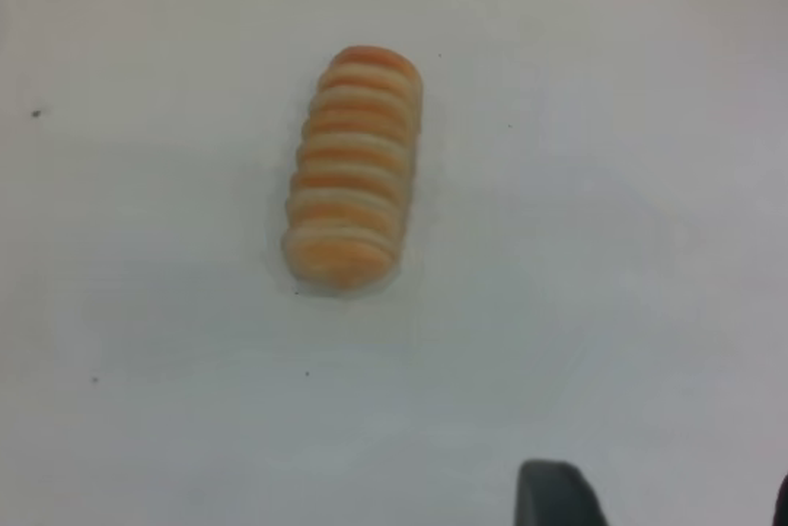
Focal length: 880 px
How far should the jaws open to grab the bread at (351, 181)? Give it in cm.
6.1 cm.

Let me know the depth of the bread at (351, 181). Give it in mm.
443 mm.

